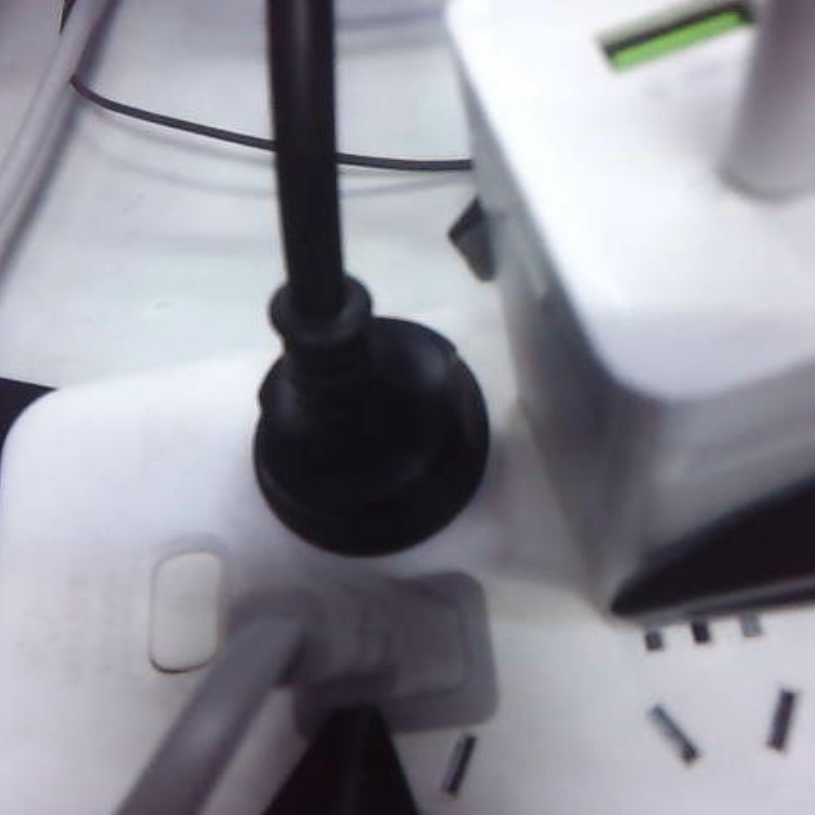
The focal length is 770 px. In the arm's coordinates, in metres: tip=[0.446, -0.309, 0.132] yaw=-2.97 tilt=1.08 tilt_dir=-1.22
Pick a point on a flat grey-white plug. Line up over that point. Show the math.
Flat grey-white plug: at (393, 646)
Spot straight below the gripper: (356, 718)
Error right in the image ≈ 0.003 m
Error up in the image ≈ 0.010 m
Image right, in the arm's axes = (cos(yaw), sin(yaw)) = (cos(-2.97), sin(-2.97)) = (-0.985, -0.171)
Image up, in the arm's axes = (-sin(yaw), cos(yaw)) = (0.171, -0.985)
Move = error right × image right + error up × image up = 0.003 × (-0.985, -0.171) + 0.010 × (0.171, -0.985) = (-0.001, -0.010) m
Goal = tip + move = (0.446, -0.309) + (-0.001, -0.010) = (0.445, -0.319) m
Distance to move = √((-0.001)² + (-0.010)²) = 0.010 m
Lined up before moving (within 0.02 m)? 0.010 < 0.02, so yes
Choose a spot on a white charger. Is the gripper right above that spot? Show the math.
White charger: at (673, 289)
Spot straight below the gripper: (356, 718)
Error right in the image ≈ 0.042 m
Error up in the image ≈ 0.017 m
Image right, in the arm's axes = (cos(yaw), sin(yaw)) = (cos(-2.97), sin(-2.97)) = (-0.985, -0.171)
Image up, in the arm's axes = (-sin(yaw), cos(yaw)) = (0.171, -0.985)
Move = error right × image right + error up × image up = 0.042 × (-0.985, -0.171) + 0.017 × (0.171, -0.985) = (-0.038, -0.024) m
Goal = tip + move = (0.446, -0.309) + (-0.038, -0.024) = (0.408, -0.333) m
Distance to move = √((-0.038)² + (-0.024)²) = 0.045 m
Lined up (within 0.02 m)? 0.045 ≥ 0.02, so no
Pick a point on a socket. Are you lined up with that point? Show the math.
Socket: at (95, 510)
Spot straight below the gripper: (356, 718)
Error right in the image ≈ -0.052 m
Error up in the image ≈ 0.035 m
Image right, in the arm's axes = (cos(yaw), sin(yaw)) = (cos(-2.97), sin(-2.97)) = (-0.985, -0.171)
Image up, in the arm's axes = (-sin(yaw), cos(yaw)) = (0.171, -0.985)
Move = error right × image right + error up × image up = -0.052 × (-0.985, -0.171) + 0.035 × (0.171, -0.985) = (0.057, -0.026) m
Goal = tip + move = (0.446, -0.309) + (0.057, -0.026) = (0.503, -0.335) m
Distance to move = √(0.057² + (-0.026)²) = 0.063 m
Lined up (within 0.02 m)? 0.063 ≥ 0.02, so no
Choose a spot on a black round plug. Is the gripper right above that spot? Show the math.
Black round plug: at (367, 433)
Spot straight below the gripper: (356, 718)
Error right in the image ≈ 0.004 m
Error up in the image ≈ 0.033 m
Image right, in the arm's axes = (cos(yaw), sin(yaw)) = (cos(-2.97), sin(-2.97)) = (-0.985, -0.171)
Image up, in the arm's axes = (-sin(yaw), cos(yaw)) = (0.171, -0.985)
Move = error right × image right + error up × image up = 0.004 × (-0.985, -0.171) + 0.033 × (0.171, -0.985) = (0.002, -0.033) m
Goal = tip + move = (0.446, -0.309) + (0.002, -0.033) = (0.448, -0.342) m
Distance to move = √(0.002² + (-0.033)²) = 0.033 m
Lined up (within 0.02 m)? 0.033 ≥ 0.02, so no
